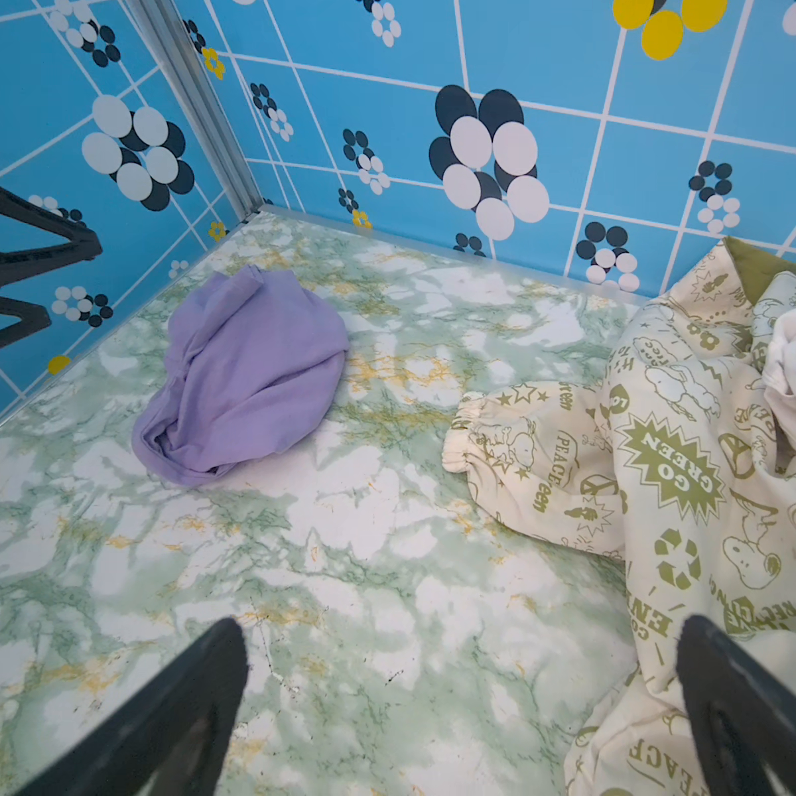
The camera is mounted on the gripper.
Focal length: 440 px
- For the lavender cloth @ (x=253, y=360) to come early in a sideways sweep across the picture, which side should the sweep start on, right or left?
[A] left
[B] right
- [A] left
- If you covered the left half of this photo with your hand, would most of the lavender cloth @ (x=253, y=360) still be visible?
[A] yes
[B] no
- [B] no
